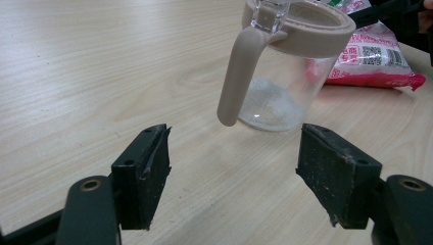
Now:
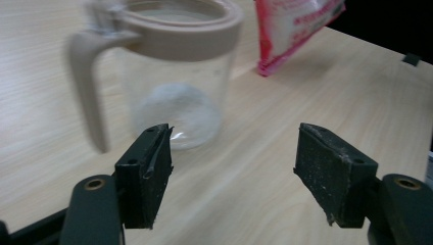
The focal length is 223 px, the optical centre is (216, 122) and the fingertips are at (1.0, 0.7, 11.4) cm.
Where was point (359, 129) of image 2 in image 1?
[424, 132]
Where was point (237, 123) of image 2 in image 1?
[315, 114]
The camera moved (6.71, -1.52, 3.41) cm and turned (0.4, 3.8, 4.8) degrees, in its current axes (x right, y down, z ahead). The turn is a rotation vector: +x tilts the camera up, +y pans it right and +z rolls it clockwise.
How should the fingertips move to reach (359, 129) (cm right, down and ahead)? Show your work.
Match in image 1: (424, 132)
Lens distortion: small
Corrected for the turn = (424, 132) rotated by (-0.4, -3.8, -4.8) degrees = (398, 117)
Shift in x = 398 - 359 = 39 px
Pixels from centre = 398 - 216 = 182 px
Depth = (focal length * move right - pixels from centre * move ahead) / shift = (223 * 6.71 - 182 * 3.41) / 39 = (1496.33 - 620.62) / 39 = 875.71 / 39 = 22.5 cm
Right of the camera: about 14.6 cm
Down from the camera: about 0.7 cm
Offset = (right, down, depth) - fingertips = (14.6, 0.7, 22.5) - (1.0, 0.7, 11.4) = (13.6, 0.0, 11.1) cm
If I closed now, would that point be between the fingertips? no
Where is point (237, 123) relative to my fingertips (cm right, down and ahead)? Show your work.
Match in image 1: (315, 114)
Lens distortion: small
Corrected for the turn = (315, 114) rotated by (-0.4, -3.8, -4.8) degrees = (297, 108)
Shift in x = 297 - 237 = 60 px
Pixels from centre = 297 - 216 = 81 px
Depth = (focal length * move right - pixels from centre * move ahead) / shift = (223 * 6.71 - 81 * 3.41) / 60 = (1496.33 - 276.21) / 60 = 1220.12 / 60 = 20.3 cm
Right of the camera = (x - centre x) * depth / focal length = (237 - 216) * 20.3 / 223 = 1.9 cm
Down from the camera = (y - centre y) * depth / focal length = (123 - 122) * 20.3 / 223 = 0.1 cm
Offset = (right, down, depth) - fingertips = (1.9, 0.1, 20.3) - (1.0, 0.7, 11.4) = (0.9, -0.6, 8.9) cm
If I closed now, would that point be between the fingertips? no
